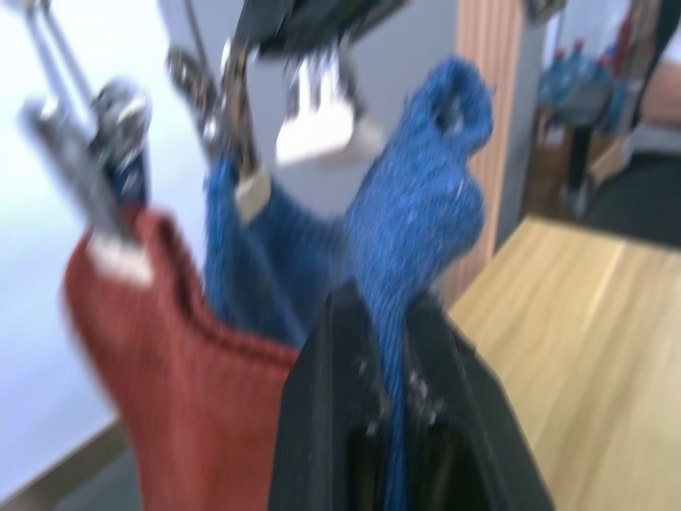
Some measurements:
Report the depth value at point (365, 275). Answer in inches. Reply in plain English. Its depth is about 3.1 inches.
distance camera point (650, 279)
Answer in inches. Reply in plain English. Estimated at 14.1 inches.
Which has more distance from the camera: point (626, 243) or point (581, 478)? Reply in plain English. Point (626, 243) is farther.
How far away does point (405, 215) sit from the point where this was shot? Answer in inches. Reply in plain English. About 3.1 inches from the camera.
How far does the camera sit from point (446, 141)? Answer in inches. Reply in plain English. Roughly 3.5 inches from the viewpoint.
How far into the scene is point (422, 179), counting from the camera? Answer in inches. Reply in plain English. Close to 3.1 inches.
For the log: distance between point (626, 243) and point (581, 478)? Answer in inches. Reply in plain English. The distance is about 10.2 inches.
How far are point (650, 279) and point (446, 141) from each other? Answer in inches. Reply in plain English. Around 14.6 inches.
